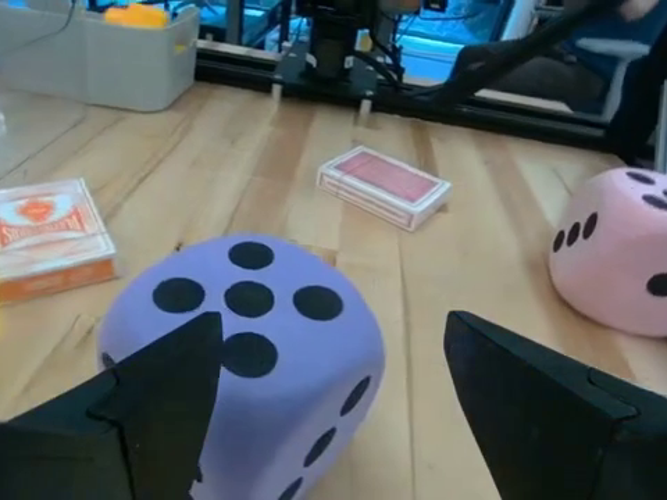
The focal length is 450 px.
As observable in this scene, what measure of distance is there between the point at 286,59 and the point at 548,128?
1.083ft

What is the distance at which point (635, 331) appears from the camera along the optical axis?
289 millimetres

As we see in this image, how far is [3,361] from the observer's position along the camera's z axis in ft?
0.643

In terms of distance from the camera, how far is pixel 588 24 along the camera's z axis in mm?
483

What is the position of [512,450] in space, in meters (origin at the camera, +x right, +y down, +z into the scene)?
(0.032, 0.036, 0.083)

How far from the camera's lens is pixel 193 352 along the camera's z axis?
0.081 metres

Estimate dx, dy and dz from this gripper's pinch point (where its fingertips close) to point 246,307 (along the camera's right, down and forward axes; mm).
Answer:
(-30, -1, 34)

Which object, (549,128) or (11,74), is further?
(549,128)

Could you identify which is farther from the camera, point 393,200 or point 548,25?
point 548,25

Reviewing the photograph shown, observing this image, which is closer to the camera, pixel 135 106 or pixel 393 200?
pixel 393 200

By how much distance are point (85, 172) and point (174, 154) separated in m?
0.075

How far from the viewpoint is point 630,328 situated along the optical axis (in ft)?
0.949

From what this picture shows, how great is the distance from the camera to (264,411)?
11.9 centimetres

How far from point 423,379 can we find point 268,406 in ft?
0.440

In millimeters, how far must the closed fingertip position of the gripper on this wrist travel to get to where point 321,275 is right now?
56

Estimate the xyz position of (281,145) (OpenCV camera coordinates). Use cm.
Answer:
(-5.1, -10.1, 43.1)

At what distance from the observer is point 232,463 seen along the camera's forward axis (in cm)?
12.0

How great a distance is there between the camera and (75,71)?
0.413 meters

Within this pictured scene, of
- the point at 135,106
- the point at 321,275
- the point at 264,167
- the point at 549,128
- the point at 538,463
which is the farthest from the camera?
the point at 549,128

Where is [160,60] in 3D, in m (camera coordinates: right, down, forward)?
(-0.165, -0.181, 0.417)

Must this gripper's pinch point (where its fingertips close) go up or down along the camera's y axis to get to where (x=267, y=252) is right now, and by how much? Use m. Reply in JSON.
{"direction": "up", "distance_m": 0.019}

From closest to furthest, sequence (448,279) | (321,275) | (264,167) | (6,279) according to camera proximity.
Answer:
1. (321,275)
2. (6,279)
3. (448,279)
4. (264,167)

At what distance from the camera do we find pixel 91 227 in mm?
255

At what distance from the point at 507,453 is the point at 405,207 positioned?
267mm

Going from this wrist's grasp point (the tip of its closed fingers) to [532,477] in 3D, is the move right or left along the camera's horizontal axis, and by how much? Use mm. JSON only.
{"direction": "right", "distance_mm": 32}

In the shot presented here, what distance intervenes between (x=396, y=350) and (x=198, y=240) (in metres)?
0.146

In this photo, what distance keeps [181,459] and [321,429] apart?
0.073 m
